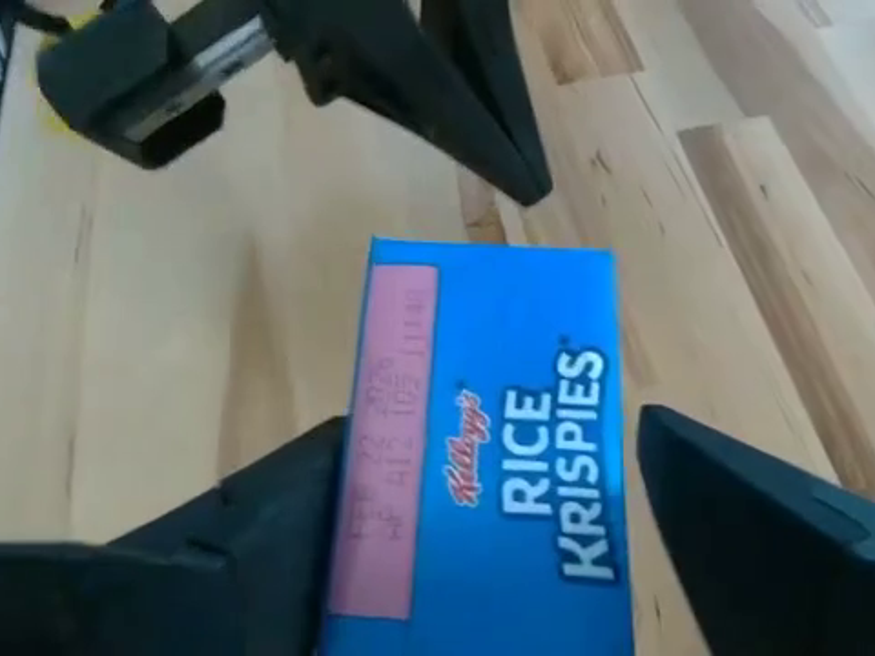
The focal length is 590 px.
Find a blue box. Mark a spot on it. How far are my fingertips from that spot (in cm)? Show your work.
Where the fingertips would meet: pixel (500, 429), depth ~ 10.9 cm
Blue box: pixel (480, 553), depth ~ 8.5 cm
Ahead = object depth - fingertip depth = 8.5 - 10.9 = -2.4 cm
Right of the fingertips ~ -0.5 cm
Down from the fingertips ~ 1.4 cm
Distance = sqrt(ahead**2 + right**2 + down**2) = sqrt((-2.4)**2 + (-0.5)**2 + 1.4**2) = 2.8 cm
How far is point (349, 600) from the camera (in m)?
0.08
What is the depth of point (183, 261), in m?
0.25
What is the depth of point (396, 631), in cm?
8.1
